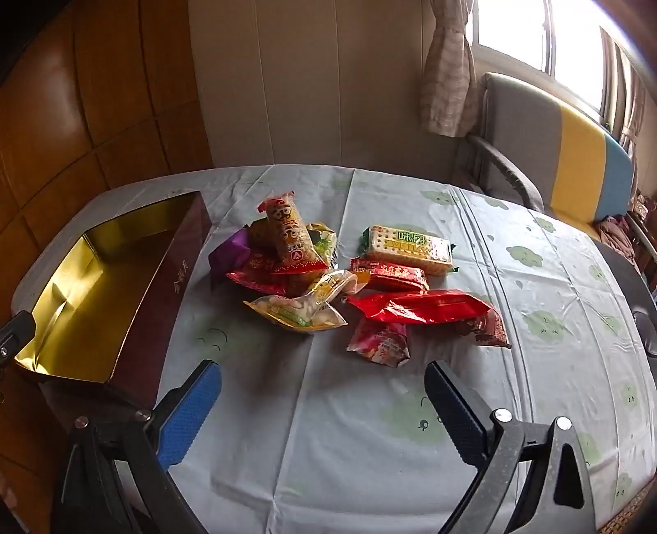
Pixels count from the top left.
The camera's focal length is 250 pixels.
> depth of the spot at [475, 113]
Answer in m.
0.750 m.
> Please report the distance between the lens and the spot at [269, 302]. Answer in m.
0.186 m.
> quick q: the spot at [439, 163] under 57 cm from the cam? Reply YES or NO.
NO.
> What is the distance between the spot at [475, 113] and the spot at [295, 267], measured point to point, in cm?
114.2 cm.
